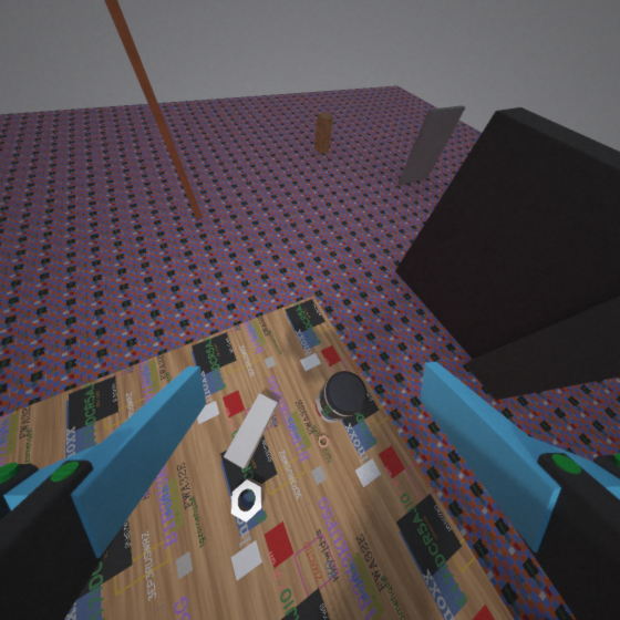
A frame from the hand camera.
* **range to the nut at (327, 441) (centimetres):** 34.9
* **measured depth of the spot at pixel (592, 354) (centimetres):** 86.0
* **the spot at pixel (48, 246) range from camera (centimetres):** 163.2
